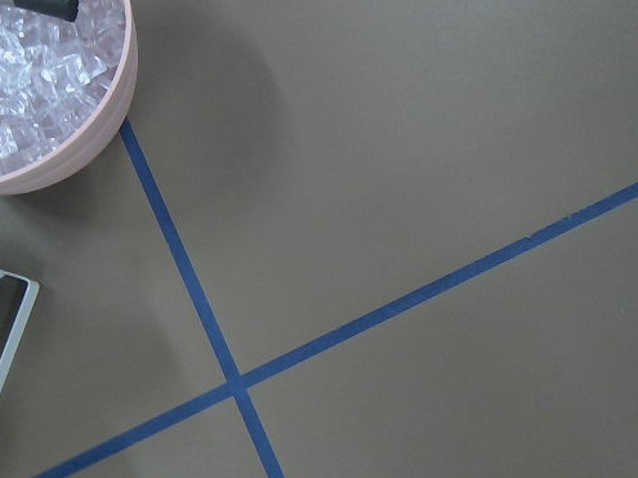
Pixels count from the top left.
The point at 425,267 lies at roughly 17.0 in from the camera.
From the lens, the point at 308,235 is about 17.2 in away.
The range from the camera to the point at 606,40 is 18.4 in.
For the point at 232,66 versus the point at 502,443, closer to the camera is the point at 502,443.
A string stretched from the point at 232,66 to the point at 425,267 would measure 8.4 in.
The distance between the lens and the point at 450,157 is 17.7 in.
